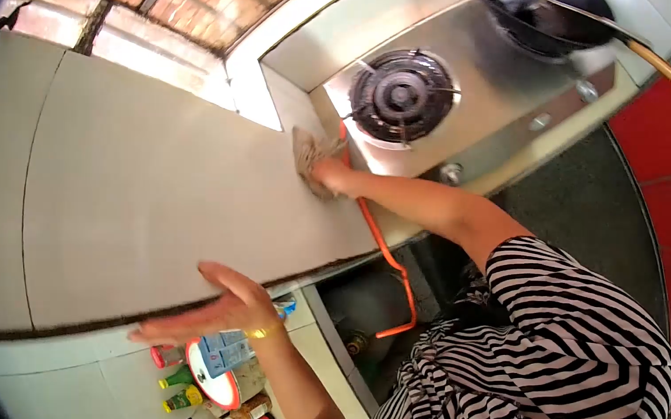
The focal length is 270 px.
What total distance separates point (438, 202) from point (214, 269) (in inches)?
10.38

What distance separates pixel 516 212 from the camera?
3.417ft

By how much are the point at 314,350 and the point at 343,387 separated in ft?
0.364

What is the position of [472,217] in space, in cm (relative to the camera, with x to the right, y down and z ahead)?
(15.4, 1.0, 27.9)

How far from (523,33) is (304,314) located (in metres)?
0.779

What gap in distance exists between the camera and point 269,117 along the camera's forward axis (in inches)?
23.40

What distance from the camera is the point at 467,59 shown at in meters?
0.625

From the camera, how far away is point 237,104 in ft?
1.967

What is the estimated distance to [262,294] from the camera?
264mm

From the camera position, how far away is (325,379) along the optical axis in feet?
1.726

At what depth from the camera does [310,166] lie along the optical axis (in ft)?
1.613

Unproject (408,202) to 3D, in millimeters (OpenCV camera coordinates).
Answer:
(98, -9, 359)

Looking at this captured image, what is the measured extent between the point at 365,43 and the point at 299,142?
41.3cm

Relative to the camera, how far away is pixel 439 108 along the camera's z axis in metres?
0.510

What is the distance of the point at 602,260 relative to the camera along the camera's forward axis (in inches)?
34.65

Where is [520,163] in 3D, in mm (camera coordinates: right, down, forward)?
(461, -114, 557)
